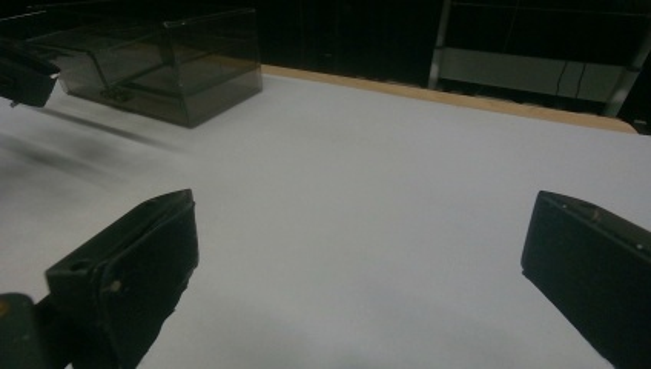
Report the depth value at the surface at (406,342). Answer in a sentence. The surface at (406,342) sits about 6.5 inches away.
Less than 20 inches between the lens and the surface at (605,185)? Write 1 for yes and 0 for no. 1
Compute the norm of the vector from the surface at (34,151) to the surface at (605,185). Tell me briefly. About 20.3 inches, straight-line.
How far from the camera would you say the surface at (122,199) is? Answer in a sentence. That's 10.2 inches.
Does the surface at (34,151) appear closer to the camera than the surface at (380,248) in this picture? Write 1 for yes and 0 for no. 0
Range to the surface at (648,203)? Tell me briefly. 9.9 inches, roughly.
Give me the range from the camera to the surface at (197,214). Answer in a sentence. It's about 9.6 inches away.
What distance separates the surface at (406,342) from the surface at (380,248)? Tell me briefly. Straight line: 2.5 inches.
